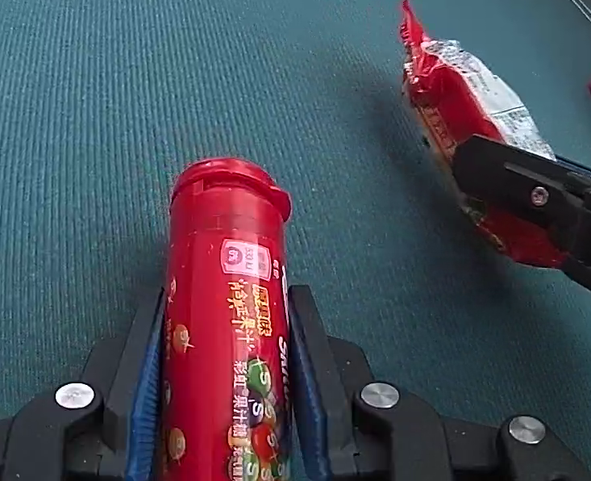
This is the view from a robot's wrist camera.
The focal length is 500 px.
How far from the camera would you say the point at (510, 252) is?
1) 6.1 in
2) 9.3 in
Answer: 1
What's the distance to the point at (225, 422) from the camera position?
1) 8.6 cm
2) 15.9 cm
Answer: 1
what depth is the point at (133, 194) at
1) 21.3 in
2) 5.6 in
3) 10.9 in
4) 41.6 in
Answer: 2
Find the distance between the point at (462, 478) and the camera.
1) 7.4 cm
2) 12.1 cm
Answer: 1
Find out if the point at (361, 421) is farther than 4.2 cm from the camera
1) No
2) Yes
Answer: 2
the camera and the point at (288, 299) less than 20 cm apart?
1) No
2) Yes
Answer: 2
